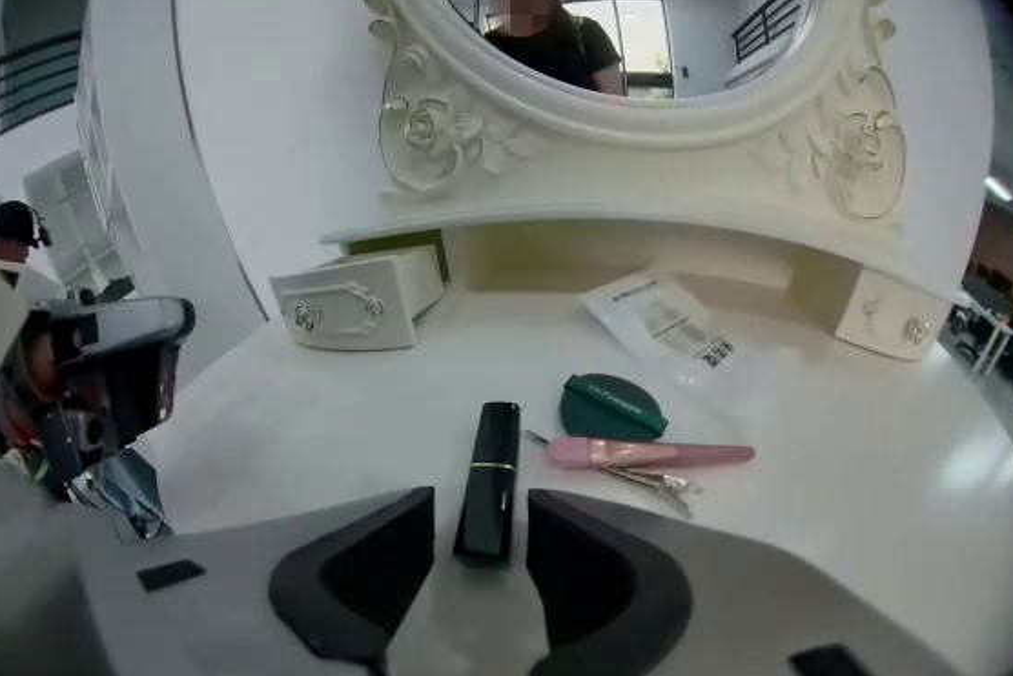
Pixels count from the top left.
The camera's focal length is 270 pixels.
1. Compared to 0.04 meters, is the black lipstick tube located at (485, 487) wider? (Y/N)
N
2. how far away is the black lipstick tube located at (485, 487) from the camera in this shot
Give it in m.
Its depth is about 0.106 meters.
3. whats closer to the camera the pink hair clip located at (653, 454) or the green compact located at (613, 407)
The pink hair clip, I think.
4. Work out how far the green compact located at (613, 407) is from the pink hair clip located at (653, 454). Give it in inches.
roughly 1.3 inches
